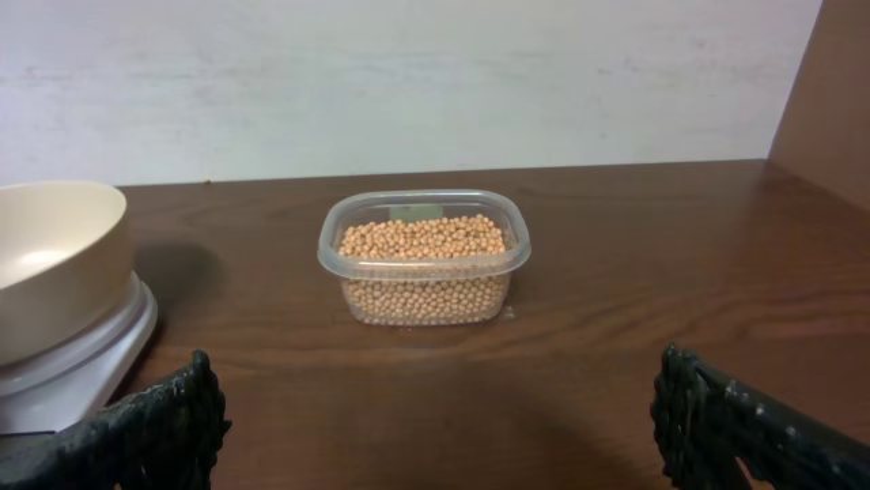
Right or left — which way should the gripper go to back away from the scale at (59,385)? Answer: right
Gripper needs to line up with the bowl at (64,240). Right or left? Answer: left
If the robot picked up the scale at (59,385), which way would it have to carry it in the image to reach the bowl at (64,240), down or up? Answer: up
